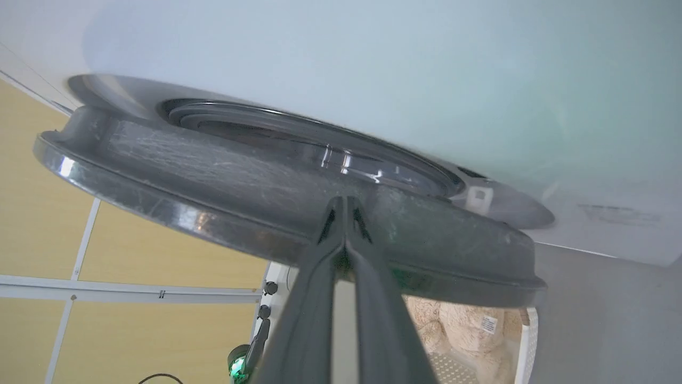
how far the spot at pixel column 550, row 325 from the spot at pixel column 62, row 279
a: 166.5 cm b: 264.6 cm c: 65.9 cm d: 104.8 cm
Answer:
a
Camera distance of the spot at pixel column 584, row 330?
a: 11.6 cm b: 43.9 cm c: 22.5 cm
Answer:
b
I'd like the distance from the camera to the spot at pixel column 62, row 279.
a: 104.4 cm b: 20.3 cm c: 35.0 cm d: 60.5 cm
Answer:
a
Please tell me the depth of the spot at pixel column 51, row 283 as seen from the camera.
a: 44.0 cm b: 67.4 cm c: 103.5 cm
Answer:
c
What margin of depth does the spot at pixel column 48, row 277 have over the spot at pixel column 559, row 317?
a: 102.8 cm b: 54.8 cm c: 192.8 cm
Answer:
b
In this picture, how far from the camera is the spot at pixel column 550, row 325?
a: 47.7 cm b: 92.3 cm
Answer:
a
